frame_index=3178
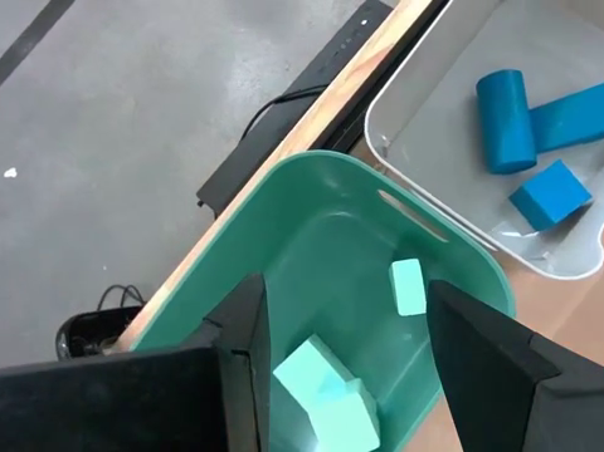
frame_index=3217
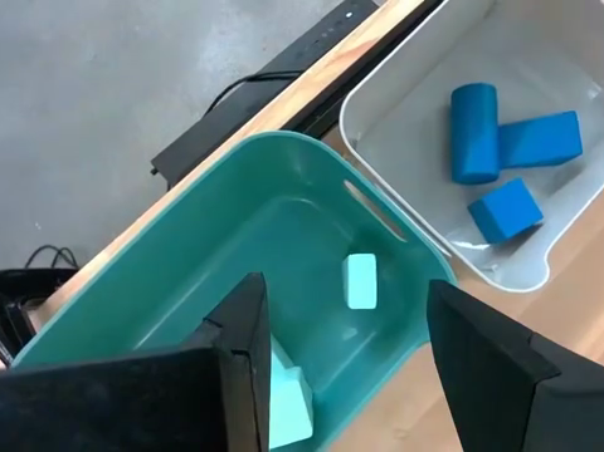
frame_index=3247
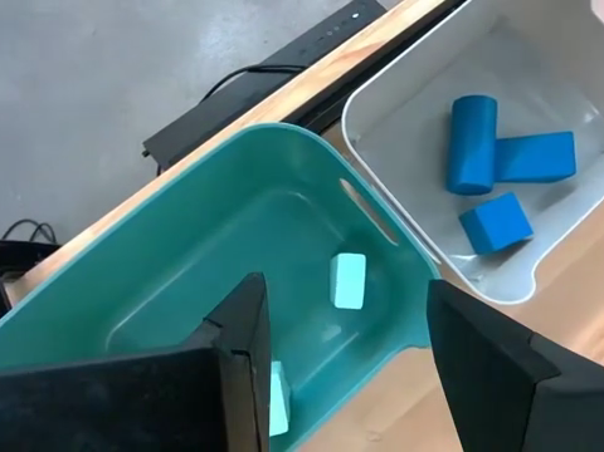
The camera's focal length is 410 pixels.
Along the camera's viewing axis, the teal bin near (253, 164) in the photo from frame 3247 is 9.5in out.
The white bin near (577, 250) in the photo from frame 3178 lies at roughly 8.1in from the camera.
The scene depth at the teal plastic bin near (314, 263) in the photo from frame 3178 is 11.1in.
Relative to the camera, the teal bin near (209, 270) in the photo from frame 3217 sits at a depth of 11.1in.
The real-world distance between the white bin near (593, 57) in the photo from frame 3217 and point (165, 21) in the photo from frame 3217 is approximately 50.3in.
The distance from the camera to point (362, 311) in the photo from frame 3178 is 10.7in.
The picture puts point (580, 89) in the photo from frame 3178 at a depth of 10.4in.
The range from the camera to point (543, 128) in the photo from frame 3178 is 10.0in.
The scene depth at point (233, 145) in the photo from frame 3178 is 49.6in.
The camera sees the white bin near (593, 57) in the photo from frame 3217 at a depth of 10.3in.
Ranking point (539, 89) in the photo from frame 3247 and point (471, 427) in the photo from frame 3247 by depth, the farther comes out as point (539, 89) in the photo from frame 3247.
